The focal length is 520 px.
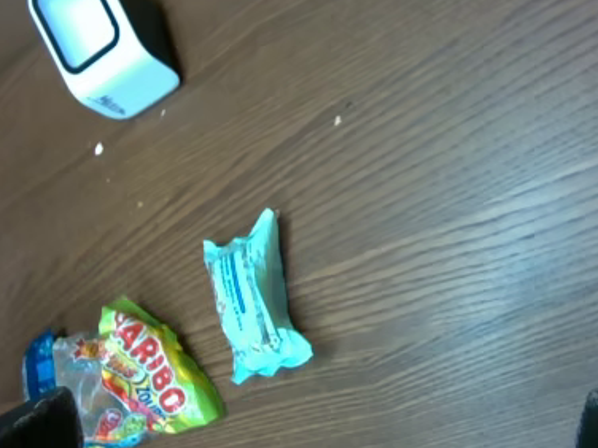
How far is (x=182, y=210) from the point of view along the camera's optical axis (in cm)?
47.8

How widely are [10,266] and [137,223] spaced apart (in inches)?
7.98

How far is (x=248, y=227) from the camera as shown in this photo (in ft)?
1.442

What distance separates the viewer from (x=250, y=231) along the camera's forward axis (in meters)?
0.438

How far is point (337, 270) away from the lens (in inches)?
15.54

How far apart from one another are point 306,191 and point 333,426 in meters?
0.182

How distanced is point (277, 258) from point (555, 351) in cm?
20.7

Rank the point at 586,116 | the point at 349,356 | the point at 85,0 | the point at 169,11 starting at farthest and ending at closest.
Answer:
the point at 169,11 > the point at 85,0 > the point at 349,356 > the point at 586,116

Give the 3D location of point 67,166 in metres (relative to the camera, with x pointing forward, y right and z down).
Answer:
(0.565, -0.247, -0.062)

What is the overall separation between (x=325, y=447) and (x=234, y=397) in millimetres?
89

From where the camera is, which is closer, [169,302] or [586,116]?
[586,116]

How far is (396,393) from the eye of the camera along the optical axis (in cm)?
36.3

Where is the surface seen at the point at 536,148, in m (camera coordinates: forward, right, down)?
(0.331, 0.157, -0.050)

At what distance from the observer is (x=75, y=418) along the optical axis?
0.323ft

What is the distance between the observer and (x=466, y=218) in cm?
34.9

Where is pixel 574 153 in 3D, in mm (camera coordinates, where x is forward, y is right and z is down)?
(319, 176, -45)

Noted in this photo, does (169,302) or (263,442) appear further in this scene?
(169,302)

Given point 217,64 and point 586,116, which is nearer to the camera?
point 586,116

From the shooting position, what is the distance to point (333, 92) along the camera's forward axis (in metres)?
0.411

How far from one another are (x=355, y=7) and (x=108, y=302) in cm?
35.6

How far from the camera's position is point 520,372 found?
324 millimetres

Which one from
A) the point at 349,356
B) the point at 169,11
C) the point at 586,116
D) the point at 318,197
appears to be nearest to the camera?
the point at 586,116

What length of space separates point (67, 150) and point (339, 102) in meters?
0.323
